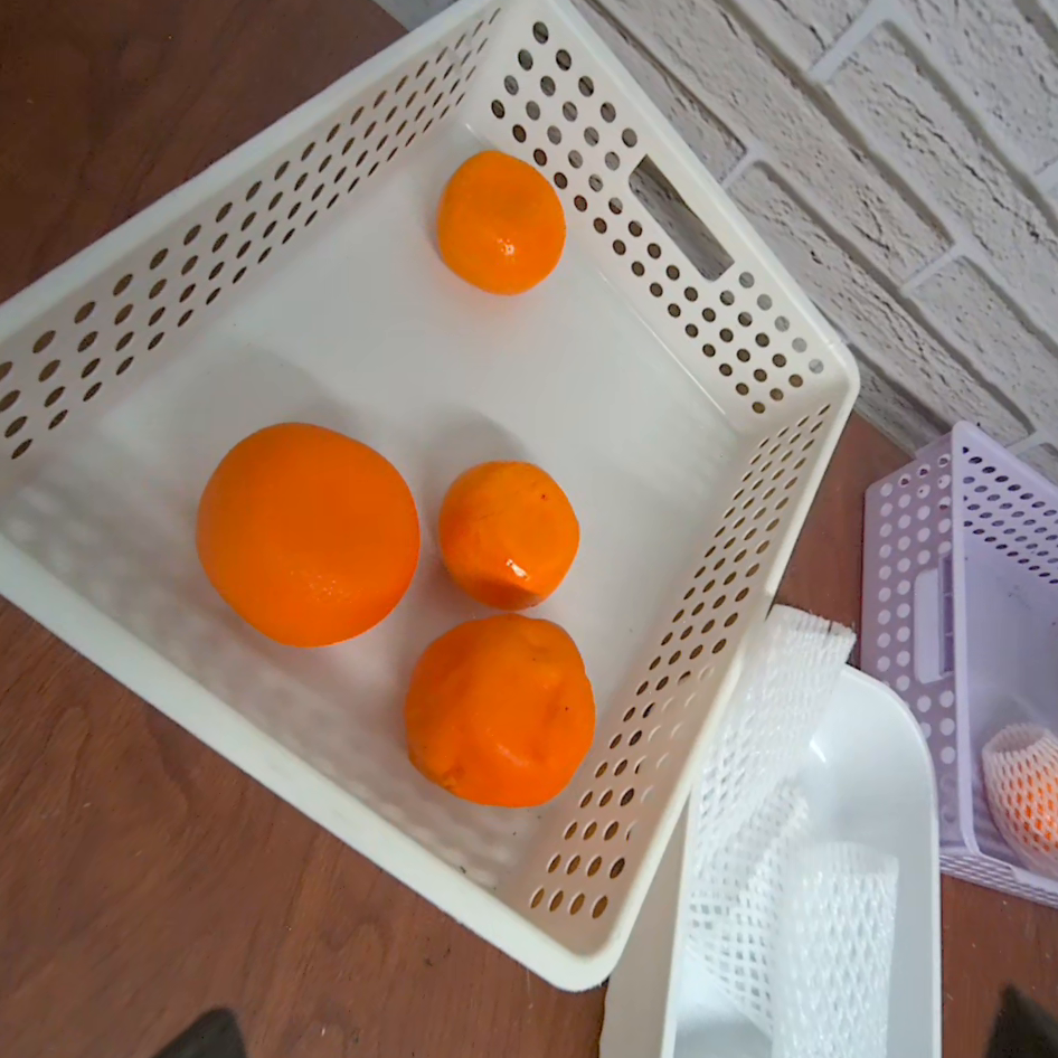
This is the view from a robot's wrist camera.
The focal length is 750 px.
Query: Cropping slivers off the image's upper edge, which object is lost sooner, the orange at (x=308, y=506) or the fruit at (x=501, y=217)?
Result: the fruit
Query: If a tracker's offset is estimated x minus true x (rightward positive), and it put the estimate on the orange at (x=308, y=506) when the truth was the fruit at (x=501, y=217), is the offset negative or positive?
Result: negative
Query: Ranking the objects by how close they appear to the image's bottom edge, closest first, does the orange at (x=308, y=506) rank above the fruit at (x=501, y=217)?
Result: yes
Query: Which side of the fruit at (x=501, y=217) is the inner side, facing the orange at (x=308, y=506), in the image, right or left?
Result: left
